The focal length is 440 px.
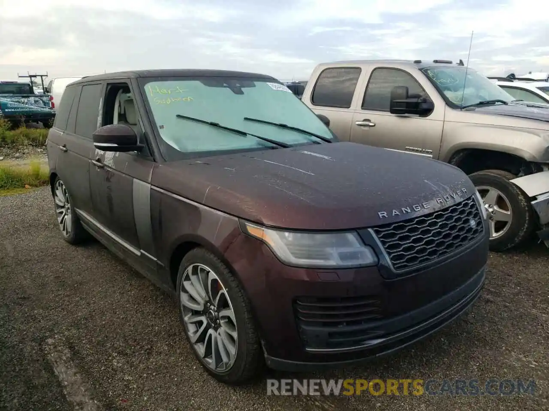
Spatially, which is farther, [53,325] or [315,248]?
[53,325]

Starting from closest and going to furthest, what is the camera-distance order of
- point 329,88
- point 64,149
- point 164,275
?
point 164,275 → point 64,149 → point 329,88

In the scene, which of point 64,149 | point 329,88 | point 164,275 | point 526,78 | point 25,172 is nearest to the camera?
point 164,275

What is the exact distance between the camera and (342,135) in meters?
6.01

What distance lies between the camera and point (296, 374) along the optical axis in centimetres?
267

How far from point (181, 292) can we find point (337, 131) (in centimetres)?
394

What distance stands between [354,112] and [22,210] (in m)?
5.00

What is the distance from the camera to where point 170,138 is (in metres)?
3.06

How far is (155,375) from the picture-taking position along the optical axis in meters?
2.69

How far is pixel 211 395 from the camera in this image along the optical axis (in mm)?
2514

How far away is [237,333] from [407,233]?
102 centimetres

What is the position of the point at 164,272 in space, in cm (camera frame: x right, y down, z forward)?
(-74, 45, 297)

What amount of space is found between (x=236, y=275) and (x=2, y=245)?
4.03 metres

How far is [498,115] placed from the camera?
468cm

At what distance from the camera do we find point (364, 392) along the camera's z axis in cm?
253

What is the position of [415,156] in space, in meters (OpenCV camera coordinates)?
(1.04, -0.36, 3.24)

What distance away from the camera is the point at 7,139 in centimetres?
1243

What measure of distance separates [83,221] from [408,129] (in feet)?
12.4

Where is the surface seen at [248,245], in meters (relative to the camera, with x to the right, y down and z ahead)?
(-0.13, 0.20, 2.19)

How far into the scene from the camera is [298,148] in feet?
11.0

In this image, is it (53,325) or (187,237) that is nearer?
(187,237)

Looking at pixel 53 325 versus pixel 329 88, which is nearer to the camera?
pixel 53 325

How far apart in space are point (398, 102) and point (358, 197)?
3.26 metres
